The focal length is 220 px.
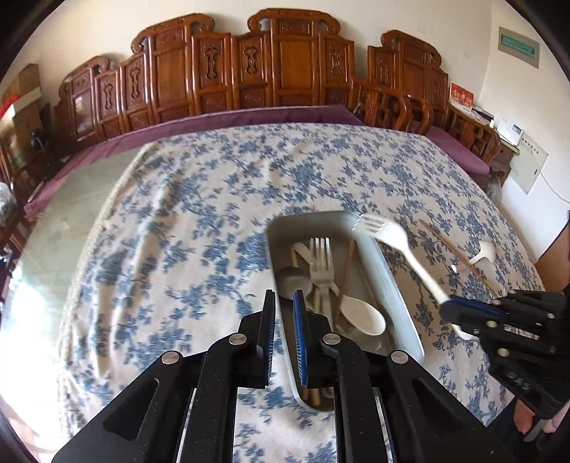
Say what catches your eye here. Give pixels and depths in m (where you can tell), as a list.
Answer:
- blue floral tablecloth [214,213]: 0.334 m
- loose chopstick [457,253]: 0.291 m
- metal spoon [292,280]: 0.256 m
- metal tray [380,281]: 0.230 m
- white ladle-shaped spoon [484,251]
- white plastic fork [403,245]

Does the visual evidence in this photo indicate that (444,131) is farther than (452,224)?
Yes

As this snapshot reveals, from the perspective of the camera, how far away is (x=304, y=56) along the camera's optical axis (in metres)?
0.89

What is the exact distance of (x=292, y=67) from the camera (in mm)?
925

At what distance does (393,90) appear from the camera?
65.6 cm

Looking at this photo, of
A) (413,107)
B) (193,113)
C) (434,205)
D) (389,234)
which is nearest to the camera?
(389,234)

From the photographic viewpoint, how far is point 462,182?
45.1 centimetres

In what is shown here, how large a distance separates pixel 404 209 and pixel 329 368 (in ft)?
1.21

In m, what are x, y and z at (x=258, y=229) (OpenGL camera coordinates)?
(-0.038, 0.018, -0.313)

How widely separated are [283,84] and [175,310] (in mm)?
1222

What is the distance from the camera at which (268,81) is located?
962 mm

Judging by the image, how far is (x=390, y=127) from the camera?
777 millimetres

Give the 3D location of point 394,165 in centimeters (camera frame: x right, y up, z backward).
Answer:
(26.6, 18.6, -45.9)

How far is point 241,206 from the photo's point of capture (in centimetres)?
34.4

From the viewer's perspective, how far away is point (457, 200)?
15.42 inches

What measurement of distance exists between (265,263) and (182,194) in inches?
8.63

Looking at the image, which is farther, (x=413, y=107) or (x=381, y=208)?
(x=413, y=107)

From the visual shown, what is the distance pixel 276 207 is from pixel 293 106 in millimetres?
1021
